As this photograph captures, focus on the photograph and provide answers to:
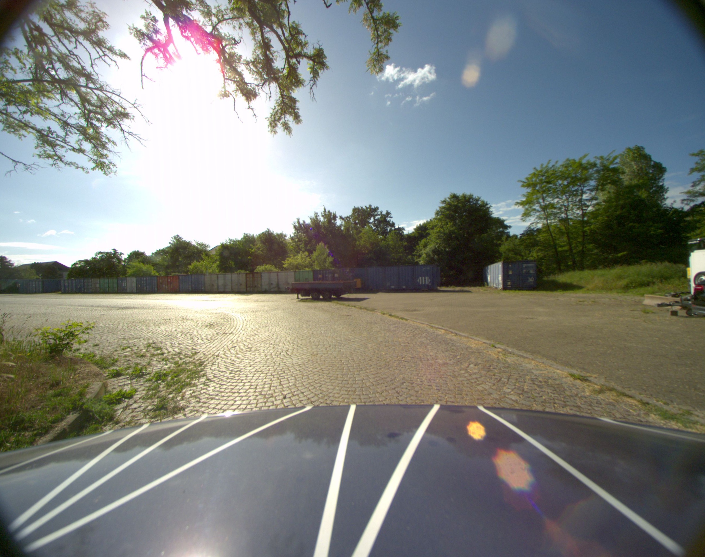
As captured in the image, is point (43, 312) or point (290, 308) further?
point (43, 312)

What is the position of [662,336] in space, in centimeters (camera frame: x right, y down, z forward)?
(775, 137, 622)

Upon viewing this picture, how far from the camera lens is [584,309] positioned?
10724 millimetres

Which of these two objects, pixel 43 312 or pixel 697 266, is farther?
pixel 43 312

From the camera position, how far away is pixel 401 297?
20.0 meters

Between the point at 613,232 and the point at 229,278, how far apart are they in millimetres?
46087

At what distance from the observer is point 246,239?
58576 millimetres

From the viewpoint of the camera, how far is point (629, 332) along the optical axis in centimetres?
666

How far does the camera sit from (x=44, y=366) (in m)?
3.95

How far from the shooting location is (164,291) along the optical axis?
37117mm

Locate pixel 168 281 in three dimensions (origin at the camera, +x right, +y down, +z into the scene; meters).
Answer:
(-27.48, 0.03, 36.76)

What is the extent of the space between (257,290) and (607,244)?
1623 inches

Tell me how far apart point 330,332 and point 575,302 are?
13705mm

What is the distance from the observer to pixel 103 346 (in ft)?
22.0

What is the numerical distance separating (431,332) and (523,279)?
18.2 metres

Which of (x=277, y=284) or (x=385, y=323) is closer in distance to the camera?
(x=385, y=323)

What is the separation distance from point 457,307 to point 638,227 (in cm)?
2698

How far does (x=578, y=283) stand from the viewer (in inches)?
781

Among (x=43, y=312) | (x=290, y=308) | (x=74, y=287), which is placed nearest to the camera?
(x=290, y=308)

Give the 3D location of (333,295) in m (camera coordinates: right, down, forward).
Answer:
(-1.56, 1.08, 18.94)

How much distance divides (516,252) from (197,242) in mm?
77912

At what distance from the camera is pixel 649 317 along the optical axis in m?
8.29

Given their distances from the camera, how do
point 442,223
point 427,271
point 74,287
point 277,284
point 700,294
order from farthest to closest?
point 74,287
point 442,223
point 277,284
point 427,271
point 700,294
